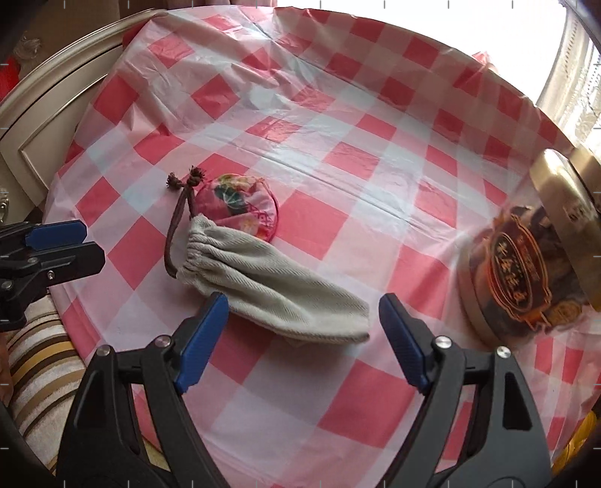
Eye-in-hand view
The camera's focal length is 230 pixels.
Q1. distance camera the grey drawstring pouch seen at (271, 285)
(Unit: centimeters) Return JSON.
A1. {"result_cm": 14.5}

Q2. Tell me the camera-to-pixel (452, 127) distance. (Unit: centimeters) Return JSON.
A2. {"result_cm": 32.7}

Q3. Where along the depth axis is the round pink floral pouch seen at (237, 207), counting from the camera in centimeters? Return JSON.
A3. {"result_cm": 17.2}

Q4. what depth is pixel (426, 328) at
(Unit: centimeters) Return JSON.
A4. {"result_cm": 8.0}

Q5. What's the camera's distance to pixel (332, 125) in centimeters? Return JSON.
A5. {"result_cm": 30.1}

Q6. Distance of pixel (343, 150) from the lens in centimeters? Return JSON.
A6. {"result_cm": 26.6}

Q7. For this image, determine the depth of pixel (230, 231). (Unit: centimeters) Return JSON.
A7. {"result_cm": 15.0}

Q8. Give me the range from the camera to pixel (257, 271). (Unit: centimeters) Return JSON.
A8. {"result_cm": 14.3}

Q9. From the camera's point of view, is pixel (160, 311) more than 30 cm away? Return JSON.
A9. {"result": false}

